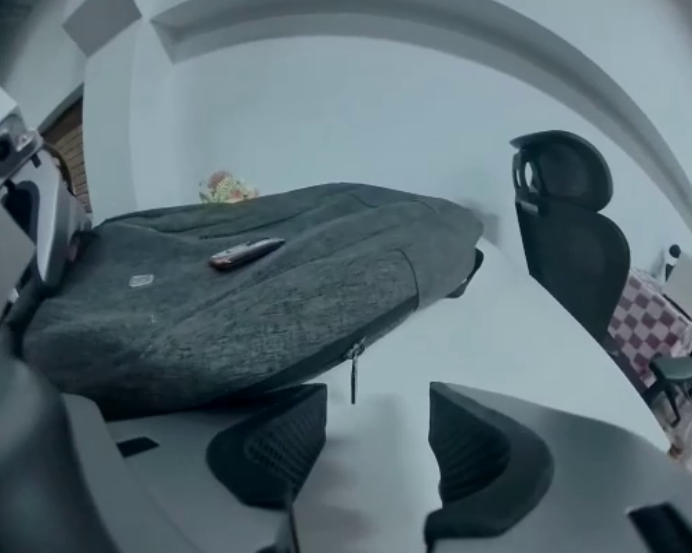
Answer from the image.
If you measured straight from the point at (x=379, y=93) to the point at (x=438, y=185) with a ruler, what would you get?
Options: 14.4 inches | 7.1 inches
14.4 inches
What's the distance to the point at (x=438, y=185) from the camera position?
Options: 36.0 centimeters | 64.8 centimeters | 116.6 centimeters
64.8 centimeters
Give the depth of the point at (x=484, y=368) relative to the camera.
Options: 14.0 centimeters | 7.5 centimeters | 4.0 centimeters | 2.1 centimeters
14.0 centimeters
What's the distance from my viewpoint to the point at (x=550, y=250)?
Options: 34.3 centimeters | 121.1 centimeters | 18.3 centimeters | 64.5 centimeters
34.3 centimeters
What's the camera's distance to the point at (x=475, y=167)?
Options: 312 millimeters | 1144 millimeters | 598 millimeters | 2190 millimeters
598 millimeters
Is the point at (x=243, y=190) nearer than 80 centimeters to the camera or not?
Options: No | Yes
Yes
